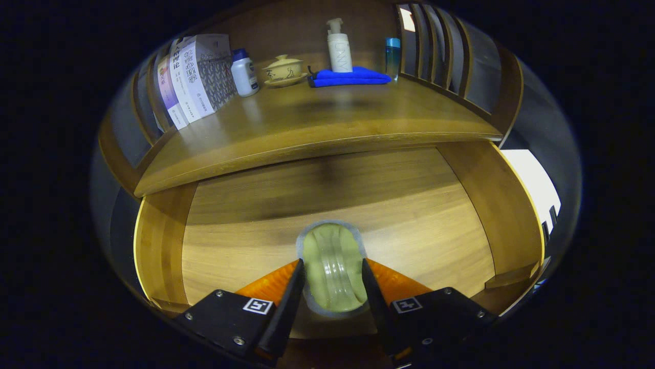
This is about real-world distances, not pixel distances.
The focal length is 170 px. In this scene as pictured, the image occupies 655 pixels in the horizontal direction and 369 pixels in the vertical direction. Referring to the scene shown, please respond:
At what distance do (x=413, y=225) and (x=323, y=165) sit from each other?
16.8 cm

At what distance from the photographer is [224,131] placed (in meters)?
0.159

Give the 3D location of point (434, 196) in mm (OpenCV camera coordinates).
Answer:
(153, 8, 218)

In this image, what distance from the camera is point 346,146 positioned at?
0.130 meters

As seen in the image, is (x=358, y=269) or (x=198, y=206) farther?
(x=198, y=206)

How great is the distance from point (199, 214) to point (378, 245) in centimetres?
28.7

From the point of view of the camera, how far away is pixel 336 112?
0.159 m

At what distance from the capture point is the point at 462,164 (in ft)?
0.700

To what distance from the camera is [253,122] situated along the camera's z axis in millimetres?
163

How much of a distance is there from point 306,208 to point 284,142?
116mm

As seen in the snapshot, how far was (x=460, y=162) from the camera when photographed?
0.218 m

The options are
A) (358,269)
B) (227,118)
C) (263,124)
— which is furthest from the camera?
(227,118)

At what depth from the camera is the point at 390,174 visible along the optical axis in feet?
0.807

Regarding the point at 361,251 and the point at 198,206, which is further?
the point at 198,206

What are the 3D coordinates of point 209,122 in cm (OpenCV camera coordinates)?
(-19.8, -12.6, 19.2)

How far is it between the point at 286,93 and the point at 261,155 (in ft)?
0.603

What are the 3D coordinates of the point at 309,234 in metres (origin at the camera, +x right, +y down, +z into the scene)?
(-0.023, 0.049, 0.160)

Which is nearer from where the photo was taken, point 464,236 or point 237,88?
point 464,236

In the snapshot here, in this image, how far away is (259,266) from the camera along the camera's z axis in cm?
17.3

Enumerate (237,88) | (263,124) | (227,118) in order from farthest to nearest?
(237,88) > (227,118) > (263,124)

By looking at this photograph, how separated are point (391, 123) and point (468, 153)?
0.166 m

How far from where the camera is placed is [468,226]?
0.181m

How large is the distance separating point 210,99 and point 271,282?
0.329m
